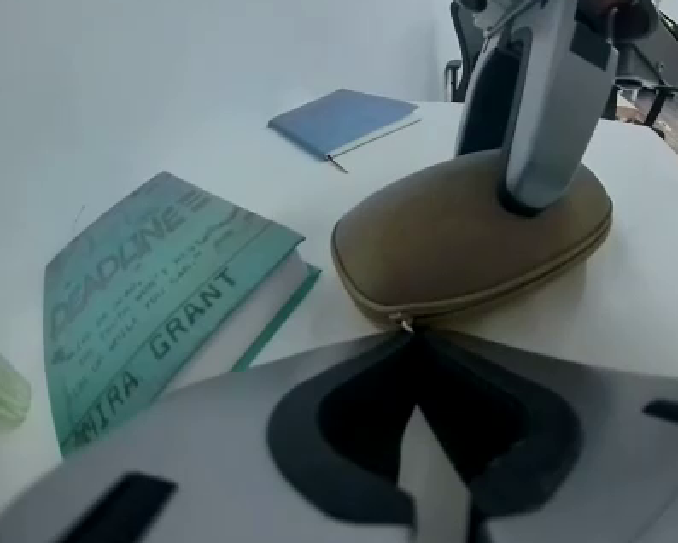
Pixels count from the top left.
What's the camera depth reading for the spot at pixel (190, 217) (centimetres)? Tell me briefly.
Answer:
Close to 18.3 cm.
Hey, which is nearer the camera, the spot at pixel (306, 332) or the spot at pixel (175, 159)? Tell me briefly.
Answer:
Going with the spot at pixel (306, 332).
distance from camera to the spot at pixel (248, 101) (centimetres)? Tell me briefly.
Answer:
About 36.1 cm from the camera.
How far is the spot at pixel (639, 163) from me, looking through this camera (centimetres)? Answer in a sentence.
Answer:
It's 13.6 cm away.
